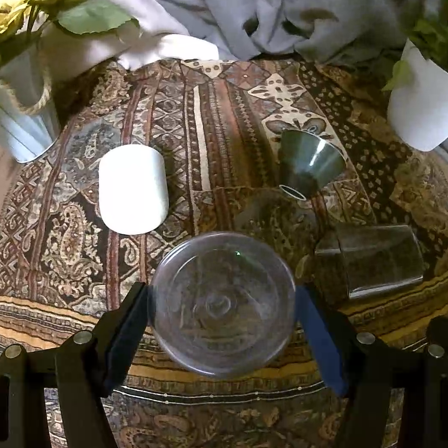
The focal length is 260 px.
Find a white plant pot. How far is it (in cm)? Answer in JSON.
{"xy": [429, 101], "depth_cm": 24.3}
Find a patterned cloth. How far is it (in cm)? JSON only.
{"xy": [184, 419], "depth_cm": 16.7}
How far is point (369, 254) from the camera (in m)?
0.184
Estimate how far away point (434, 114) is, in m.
0.252
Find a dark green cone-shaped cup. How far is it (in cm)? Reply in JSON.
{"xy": [306, 166], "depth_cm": 23.7}
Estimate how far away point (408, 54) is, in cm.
22.7
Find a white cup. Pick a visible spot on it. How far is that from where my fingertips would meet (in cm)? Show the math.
Where the fingertips would meet: pixel (223, 286), depth ≈ 13.1 cm
White cup: pixel (133, 186), depth ≈ 21.3 cm
Ahead = object depth - fingertip depth = 21.3 - 13.1 = 8.2 cm
Right of the fingertips ≈ -7.7 cm
Down from the fingertips ≈ -6.3 cm
Distance = √(ahead² + right² + down²) = √(8.2² + (-7.7)² + (-6.3)²) = 12.9 cm
